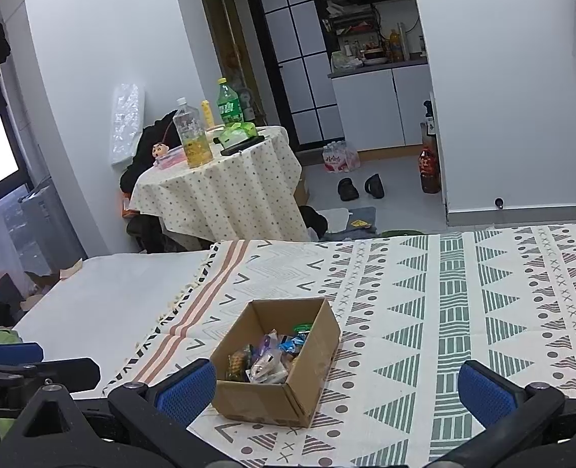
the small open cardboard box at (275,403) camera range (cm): 47
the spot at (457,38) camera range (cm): 136
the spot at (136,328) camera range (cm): 89
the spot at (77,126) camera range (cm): 166
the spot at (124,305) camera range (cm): 102
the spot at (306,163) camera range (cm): 340
